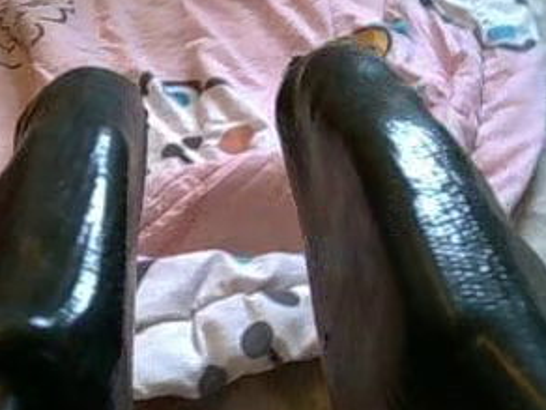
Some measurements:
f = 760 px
point (288, 349) depth estimate	40.1 centimeters
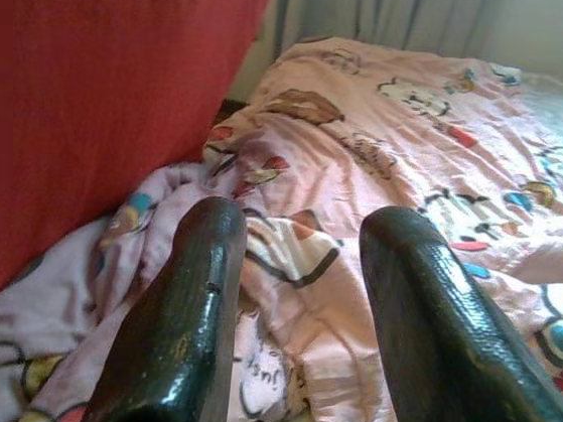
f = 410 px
point (511, 80) depth estimate	117.2 centimeters
